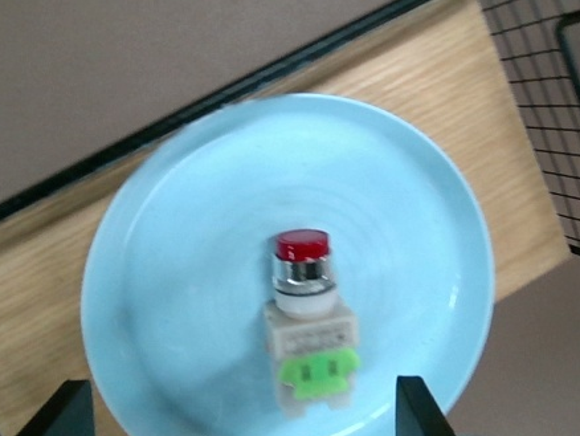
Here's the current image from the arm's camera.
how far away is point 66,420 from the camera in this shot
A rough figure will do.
5 inches
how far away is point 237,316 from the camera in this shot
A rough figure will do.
9 inches
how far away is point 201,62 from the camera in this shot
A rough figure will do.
15 inches
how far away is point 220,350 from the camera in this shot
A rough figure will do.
10 inches
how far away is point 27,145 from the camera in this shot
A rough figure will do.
14 inches
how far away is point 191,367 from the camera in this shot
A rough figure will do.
9 inches
